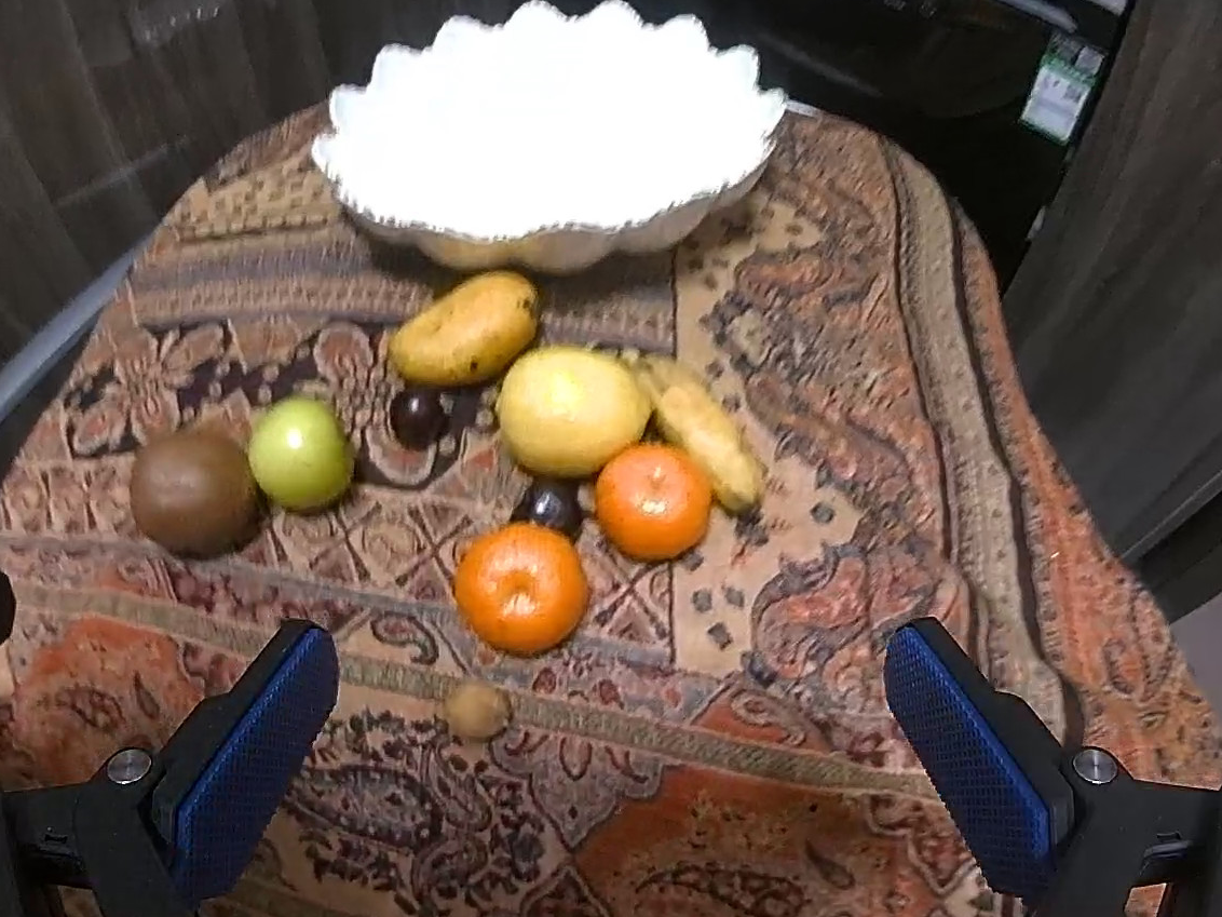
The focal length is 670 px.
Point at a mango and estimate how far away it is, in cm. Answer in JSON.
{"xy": [465, 326], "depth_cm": 30.5}
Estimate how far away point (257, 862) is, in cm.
19.0
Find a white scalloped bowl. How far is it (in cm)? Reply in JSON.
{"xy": [547, 139], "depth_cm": 43.6}
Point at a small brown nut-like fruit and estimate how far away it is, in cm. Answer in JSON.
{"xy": [477, 710], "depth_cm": 21.8}
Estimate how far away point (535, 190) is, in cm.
40.4
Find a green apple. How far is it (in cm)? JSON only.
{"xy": [299, 452], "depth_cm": 25.9}
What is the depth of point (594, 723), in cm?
23.1
